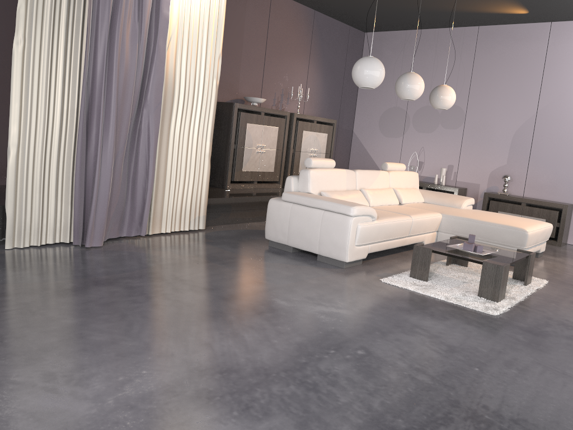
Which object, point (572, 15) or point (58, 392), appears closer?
point (58, 392)

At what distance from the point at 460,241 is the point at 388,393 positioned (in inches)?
105

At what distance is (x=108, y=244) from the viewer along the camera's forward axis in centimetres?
406

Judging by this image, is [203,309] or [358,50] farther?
[358,50]

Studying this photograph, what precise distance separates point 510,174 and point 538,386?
546cm

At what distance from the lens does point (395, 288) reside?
3707 millimetres

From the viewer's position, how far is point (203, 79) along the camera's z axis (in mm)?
4694

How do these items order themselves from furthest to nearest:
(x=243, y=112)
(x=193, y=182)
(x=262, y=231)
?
(x=243, y=112), (x=262, y=231), (x=193, y=182)

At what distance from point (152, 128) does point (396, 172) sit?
9.98ft

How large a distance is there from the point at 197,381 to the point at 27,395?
62 centimetres

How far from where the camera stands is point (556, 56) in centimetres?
683

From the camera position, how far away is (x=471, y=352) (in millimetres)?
2645

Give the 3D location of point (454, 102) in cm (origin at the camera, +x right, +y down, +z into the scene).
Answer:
(199, -105, 589)

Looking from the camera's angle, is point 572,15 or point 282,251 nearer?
point 282,251

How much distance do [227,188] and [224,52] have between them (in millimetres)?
1761

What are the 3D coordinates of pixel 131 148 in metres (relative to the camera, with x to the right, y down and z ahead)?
(-1.32, -0.36, 4.21)

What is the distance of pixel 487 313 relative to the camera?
3.33 metres

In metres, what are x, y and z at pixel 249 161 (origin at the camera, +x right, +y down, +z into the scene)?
(-0.48, -0.38, 6.44)

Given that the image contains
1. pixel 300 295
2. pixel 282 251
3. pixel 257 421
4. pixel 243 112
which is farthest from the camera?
pixel 243 112

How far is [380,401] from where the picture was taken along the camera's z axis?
6.65ft

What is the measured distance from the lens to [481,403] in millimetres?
2101

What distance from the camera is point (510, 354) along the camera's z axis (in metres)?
2.67

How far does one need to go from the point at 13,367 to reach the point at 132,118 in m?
2.50
